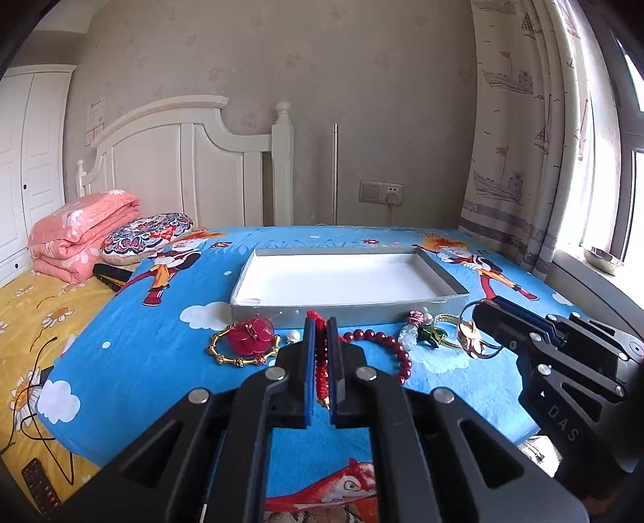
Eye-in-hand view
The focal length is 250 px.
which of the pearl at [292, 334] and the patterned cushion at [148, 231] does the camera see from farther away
patterned cushion

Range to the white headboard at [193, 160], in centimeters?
91.0

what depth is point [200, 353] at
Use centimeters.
22.2

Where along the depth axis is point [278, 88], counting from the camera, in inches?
32.0

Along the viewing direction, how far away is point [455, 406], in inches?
2.2

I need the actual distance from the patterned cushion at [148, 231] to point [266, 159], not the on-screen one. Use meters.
0.519

